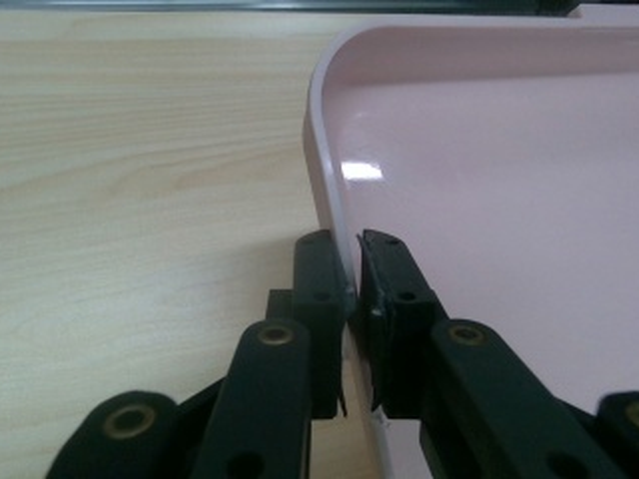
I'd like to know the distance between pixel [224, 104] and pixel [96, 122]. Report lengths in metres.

0.070 m

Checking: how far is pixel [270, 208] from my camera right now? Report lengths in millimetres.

243 mm

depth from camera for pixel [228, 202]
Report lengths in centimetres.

23.7 cm

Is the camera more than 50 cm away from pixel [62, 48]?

No

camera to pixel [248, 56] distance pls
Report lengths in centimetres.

26.3 cm

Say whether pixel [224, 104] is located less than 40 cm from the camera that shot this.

Yes

